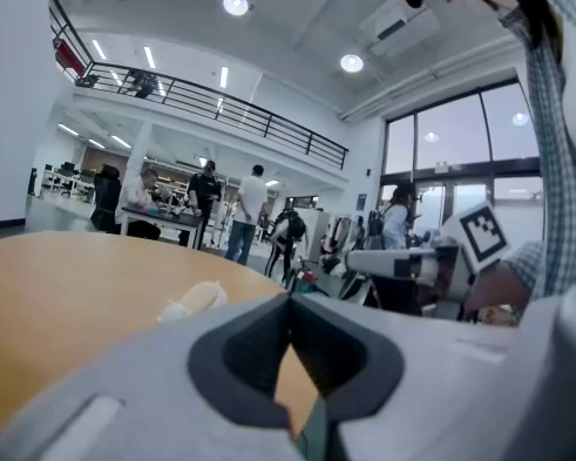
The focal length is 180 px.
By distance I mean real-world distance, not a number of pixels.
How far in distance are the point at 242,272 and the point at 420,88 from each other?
4689 millimetres

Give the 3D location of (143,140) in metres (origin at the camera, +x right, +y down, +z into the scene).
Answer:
(-2.709, -1.624, 2.443)

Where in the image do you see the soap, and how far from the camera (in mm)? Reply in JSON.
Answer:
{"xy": [194, 298], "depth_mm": 352}

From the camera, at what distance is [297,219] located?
2.25 m

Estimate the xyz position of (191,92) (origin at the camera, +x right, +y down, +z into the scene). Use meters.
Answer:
(-2.099, -2.974, 2.828)

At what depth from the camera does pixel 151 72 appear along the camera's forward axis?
91.42 inches

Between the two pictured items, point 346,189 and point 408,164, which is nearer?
point 408,164

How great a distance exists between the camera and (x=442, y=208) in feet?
8.59

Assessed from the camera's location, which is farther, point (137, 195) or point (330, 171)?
point (330, 171)

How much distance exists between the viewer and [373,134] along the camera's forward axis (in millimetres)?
3907

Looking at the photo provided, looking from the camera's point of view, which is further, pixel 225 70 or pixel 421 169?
pixel 225 70

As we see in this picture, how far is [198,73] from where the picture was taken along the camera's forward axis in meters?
3.84

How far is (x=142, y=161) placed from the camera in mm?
2563

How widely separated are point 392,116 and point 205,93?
471.9 cm

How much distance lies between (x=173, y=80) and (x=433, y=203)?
590.5 cm

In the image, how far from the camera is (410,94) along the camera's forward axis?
9.050 feet

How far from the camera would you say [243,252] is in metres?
2.62

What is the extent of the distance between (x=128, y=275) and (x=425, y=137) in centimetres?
475.1
